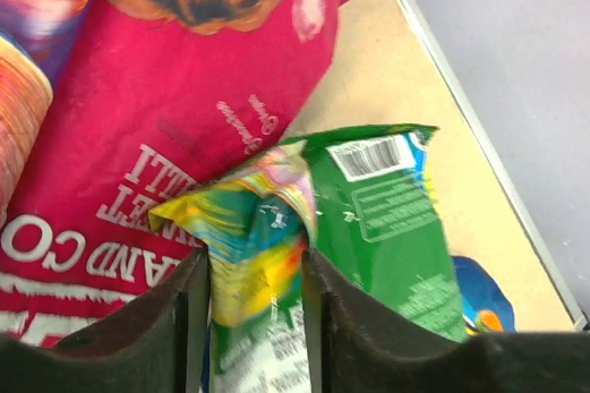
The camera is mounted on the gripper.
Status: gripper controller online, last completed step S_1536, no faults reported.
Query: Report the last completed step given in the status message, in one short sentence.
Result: The last completed step is S_1536.
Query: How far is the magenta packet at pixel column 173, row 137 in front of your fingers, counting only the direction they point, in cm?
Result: 1.9 cm
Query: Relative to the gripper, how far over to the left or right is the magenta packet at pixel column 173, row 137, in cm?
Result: left: 2.5 cm
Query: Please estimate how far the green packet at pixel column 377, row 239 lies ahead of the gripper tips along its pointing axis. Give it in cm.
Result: 2.1 cm
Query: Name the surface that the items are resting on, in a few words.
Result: a plain beige surface
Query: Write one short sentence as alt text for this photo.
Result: A dark two-fingered gripper reaches for a crumpled packet beside another colourful package.
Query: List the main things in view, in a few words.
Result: red packet, green packet, partly visible blue item, dark gripper fingers
